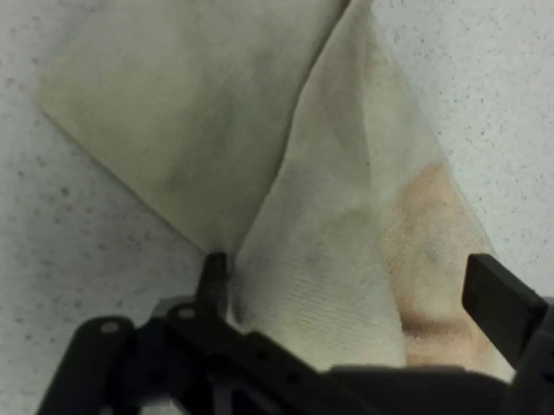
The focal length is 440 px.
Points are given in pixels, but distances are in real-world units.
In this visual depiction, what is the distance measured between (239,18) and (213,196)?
6.7 centimetres

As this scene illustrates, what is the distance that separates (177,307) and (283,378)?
0.137 ft

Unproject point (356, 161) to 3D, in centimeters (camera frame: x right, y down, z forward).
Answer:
(3.3, -1.9, 18.5)

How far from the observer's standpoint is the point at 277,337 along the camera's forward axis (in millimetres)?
167

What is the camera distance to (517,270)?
0.284 metres

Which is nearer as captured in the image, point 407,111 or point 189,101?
point 189,101

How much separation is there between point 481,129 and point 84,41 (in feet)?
0.684

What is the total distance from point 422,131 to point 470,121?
0.136 ft

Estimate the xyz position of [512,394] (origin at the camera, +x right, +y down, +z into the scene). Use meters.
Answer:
(0.042, 0.033, 0.080)

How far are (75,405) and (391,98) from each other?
177mm

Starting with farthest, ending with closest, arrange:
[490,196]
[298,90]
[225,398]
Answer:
[490,196] → [298,90] → [225,398]

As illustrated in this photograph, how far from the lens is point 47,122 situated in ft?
0.435

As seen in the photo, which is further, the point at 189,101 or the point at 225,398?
the point at 189,101

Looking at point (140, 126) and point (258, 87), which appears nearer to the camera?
point (140, 126)

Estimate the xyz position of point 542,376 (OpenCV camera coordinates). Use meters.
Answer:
(0.051, 0.033, 0.087)

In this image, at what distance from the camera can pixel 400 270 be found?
216 millimetres

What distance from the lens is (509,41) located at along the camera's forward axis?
258mm

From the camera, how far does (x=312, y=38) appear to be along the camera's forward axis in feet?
0.595

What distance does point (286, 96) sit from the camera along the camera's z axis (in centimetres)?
17.7

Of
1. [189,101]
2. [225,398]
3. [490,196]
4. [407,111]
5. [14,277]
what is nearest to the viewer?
[225,398]

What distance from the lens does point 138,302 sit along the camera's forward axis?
0.153m

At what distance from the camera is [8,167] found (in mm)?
128

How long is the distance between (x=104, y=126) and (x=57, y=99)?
0.016 metres
